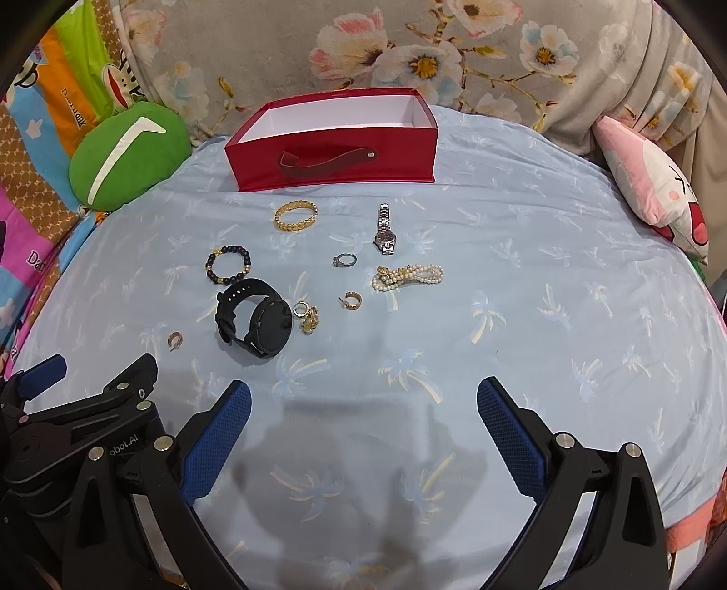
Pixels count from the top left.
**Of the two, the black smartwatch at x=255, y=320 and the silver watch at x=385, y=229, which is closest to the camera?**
black smartwatch

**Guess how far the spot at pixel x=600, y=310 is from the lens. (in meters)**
0.243

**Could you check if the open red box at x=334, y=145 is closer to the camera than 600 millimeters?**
yes

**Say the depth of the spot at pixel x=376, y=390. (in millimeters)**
207

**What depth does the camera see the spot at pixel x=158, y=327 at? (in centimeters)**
24.8

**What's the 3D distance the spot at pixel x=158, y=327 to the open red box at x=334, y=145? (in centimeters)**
33.0

